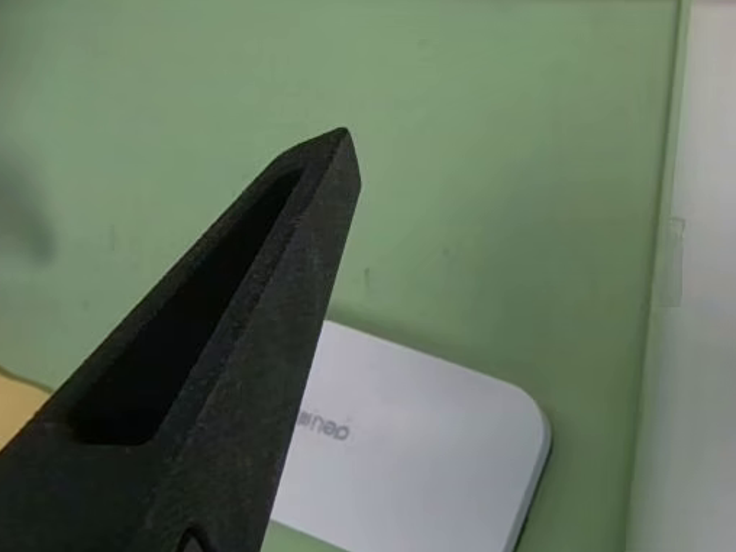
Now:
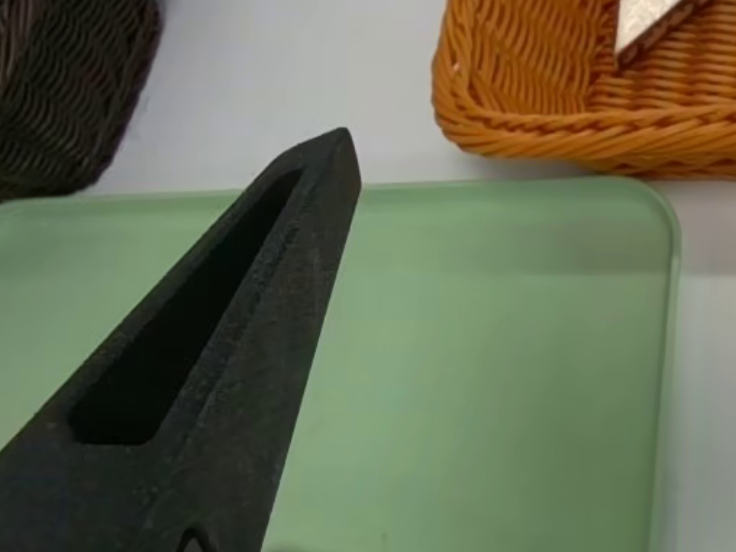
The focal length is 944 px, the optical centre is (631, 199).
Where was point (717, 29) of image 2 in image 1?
out of view
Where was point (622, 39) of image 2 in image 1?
out of view
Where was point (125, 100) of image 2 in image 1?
out of view
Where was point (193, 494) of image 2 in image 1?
on the gripper
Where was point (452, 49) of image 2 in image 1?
out of view
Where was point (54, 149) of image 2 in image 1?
out of view
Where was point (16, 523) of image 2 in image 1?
on the gripper
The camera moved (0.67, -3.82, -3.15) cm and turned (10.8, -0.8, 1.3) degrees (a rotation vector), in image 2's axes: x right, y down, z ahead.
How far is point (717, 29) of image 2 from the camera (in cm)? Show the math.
In image 1: out of view, so can't triangulate
Depth ≈ 43.9 cm
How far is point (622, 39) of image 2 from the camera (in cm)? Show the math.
In image 1: out of view, so can't triangulate
Depth ≈ 40.1 cm
